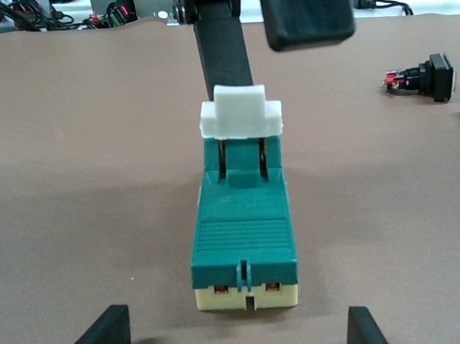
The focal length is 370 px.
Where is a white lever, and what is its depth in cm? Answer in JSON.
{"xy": [242, 114], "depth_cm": 18.3}
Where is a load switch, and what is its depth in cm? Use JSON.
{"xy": [244, 233], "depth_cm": 15.9}
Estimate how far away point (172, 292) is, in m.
0.170
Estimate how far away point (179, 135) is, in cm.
30.1
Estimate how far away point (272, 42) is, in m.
0.131
